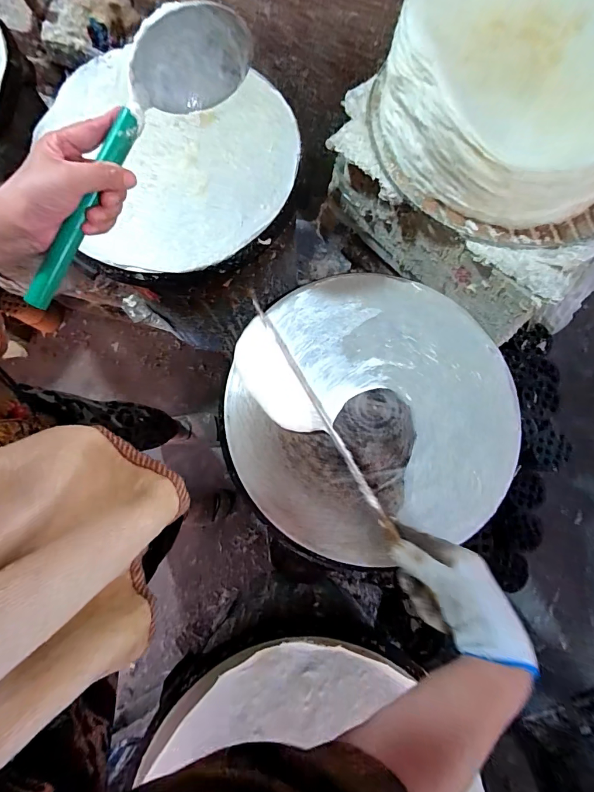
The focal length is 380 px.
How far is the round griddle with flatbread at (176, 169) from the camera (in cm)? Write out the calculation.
Opposite edges: (33, 139), (300, 139)
Real size ≈ 42.6 cm
Size in the image = 300 - 33 = 267 px
Distance from the camera = focal length * real size / size in the image = 380 * 42.6 / 267 = 60.6 cm
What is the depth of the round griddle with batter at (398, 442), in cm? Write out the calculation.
Opposite edges: (224, 423), (521, 423)
Real size ≈ 38.8 cm
Size in the image = 521 - 224 = 297 px
Distance from the camera = focal length * real size / size in the image = 380 * 38.8 / 297 = 49.6 cm
